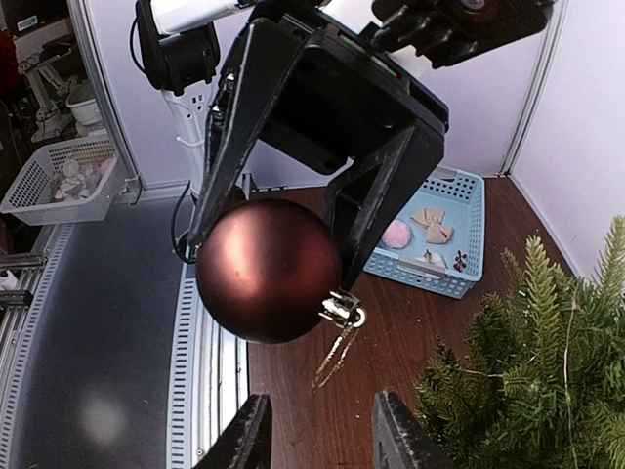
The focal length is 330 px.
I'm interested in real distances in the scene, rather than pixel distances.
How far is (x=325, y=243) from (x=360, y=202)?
0.062m

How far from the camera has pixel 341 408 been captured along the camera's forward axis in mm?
435

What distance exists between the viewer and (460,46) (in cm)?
8.2

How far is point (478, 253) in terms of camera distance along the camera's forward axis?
545mm

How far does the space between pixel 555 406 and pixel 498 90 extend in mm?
779

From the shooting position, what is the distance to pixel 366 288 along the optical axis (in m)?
0.579

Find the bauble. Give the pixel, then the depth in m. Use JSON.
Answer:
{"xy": [269, 271], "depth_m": 0.089}

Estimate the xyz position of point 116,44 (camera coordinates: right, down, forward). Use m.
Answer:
(-0.398, -0.372, 0.499)

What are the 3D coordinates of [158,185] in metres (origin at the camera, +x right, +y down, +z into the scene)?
(-0.396, -0.118, 0.756)

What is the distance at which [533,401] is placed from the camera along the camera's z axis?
12.1 centimetres

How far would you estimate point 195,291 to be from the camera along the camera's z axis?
0.566 metres

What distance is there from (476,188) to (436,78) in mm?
260

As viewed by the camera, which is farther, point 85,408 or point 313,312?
point 85,408

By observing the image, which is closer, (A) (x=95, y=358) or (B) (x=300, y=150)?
(B) (x=300, y=150)

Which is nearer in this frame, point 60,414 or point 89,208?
point 60,414

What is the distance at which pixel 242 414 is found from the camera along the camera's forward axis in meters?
0.077

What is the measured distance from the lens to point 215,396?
1.443ft

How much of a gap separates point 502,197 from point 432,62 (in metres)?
0.794
